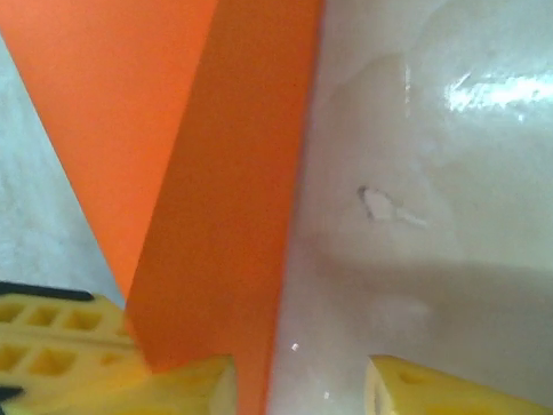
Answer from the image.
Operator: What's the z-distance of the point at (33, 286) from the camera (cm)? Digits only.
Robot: 15.4
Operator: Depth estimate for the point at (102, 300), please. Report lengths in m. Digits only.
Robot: 0.151
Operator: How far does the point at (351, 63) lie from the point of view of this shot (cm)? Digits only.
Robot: 9.1
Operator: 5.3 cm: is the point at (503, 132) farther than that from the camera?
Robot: yes
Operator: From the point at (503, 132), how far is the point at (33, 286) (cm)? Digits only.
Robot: 14.9
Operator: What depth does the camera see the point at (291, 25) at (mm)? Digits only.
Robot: 94
